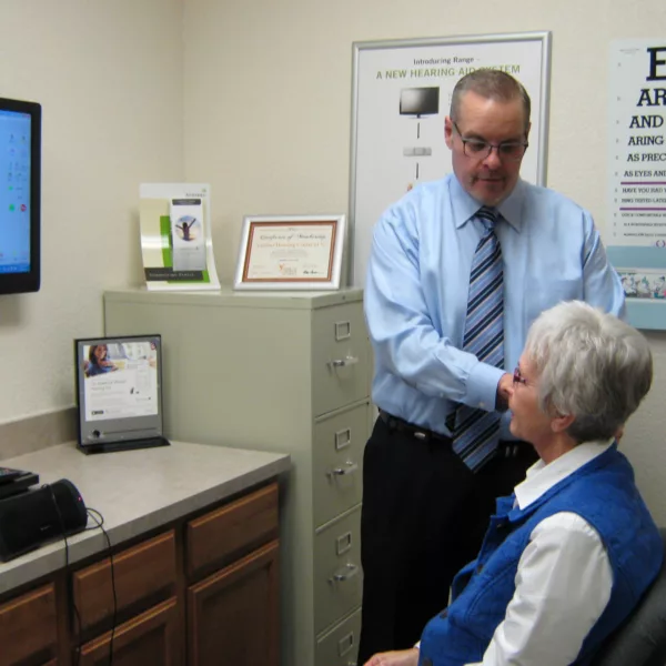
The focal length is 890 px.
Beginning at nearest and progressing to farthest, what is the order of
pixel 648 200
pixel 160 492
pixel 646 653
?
pixel 646 653 < pixel 160 492 < pixel 648 200

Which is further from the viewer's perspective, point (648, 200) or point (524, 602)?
point (648, 200)

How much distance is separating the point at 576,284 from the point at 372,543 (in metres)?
0.77

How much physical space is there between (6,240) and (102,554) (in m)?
0.82

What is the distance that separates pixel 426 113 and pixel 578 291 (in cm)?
94

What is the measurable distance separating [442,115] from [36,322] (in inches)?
51.9

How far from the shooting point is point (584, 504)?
129cm

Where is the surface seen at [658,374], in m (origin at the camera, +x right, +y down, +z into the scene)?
(0.91, 0.12, 2.47)

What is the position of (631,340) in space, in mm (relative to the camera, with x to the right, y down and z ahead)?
(459, 11, 1371)

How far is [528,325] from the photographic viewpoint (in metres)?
1.99

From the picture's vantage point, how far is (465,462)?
194 centimetres

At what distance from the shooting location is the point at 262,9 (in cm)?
288

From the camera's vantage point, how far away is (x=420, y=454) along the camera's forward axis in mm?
2008

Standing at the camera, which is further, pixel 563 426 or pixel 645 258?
pixel 645 258

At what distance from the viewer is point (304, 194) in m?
2.89

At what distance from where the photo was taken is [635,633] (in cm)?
125

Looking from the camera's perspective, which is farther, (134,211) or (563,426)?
(134,211)

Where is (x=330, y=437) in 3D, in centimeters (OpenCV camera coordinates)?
(-1, 30, 251)

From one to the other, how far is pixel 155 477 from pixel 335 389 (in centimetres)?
60

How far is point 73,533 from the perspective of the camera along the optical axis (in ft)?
5.67

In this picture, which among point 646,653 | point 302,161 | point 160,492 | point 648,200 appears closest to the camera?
point 646,653

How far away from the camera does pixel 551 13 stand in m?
2.52

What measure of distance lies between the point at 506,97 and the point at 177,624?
1391mm
